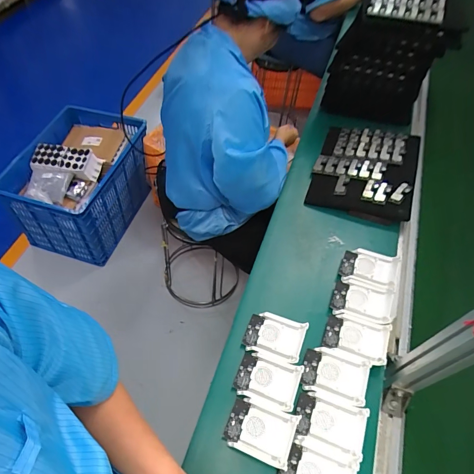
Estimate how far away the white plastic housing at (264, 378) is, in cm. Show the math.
Edges: (236, 373), (297, 390)
Physical span ~ 11.9 cm
Apparent span = sqrt((297 - 236)**2 + (390 - 373)**2) = 63 px
Focal length ~ 340 px
Depth = focal length * physical span / apparent span = 340 * 11.9 / 63 = 64.2 cm
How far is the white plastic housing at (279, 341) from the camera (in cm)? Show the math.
Edges: (246, 328), (303, 344)
Physical span ~ 11.8 cm
Apparent span = sqrt((303 - 246)**2 + (344 - 328)**2) = 59 px
Depth = focal length * physical span / apparent span = 340 * 11.8 / 59 = 68.0 cm
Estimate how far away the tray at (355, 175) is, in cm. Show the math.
Edges: (312, 167), (414, 185)
Physical span ~ 28.3 cm
Apparent span = sqrt((414 - 312)**2 + (185 - 167)**2) = 104 px
Depth = focal length * physical span / apparent span = 340 * 28.3 / 104 = 92.5 cm
